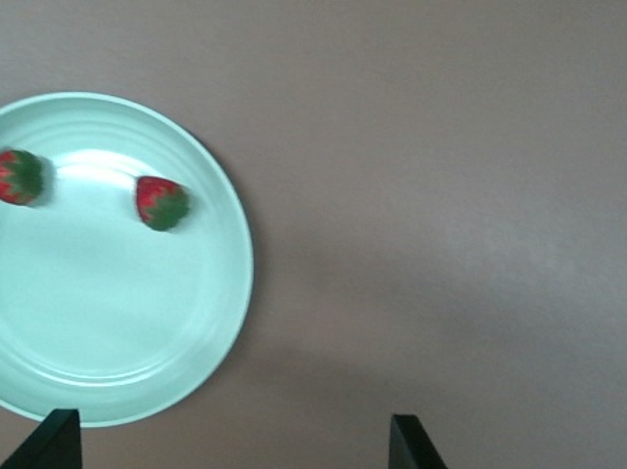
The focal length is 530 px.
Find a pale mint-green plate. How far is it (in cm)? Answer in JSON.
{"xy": [61, 305], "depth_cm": 33.1}
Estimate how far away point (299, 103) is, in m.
0.327
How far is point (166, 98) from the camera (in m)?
0.323
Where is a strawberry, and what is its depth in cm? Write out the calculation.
Location: (160, 198)
Edges: (136, 204), (187, 204)
Size in pixels = 187 - 136 = 51 px
Physical size ≈ 3.0 cm
Depth = focal length * physical size / size in pixels = 530 * 3.0 / 51 = 31.2 cm
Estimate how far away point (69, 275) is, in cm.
33.0
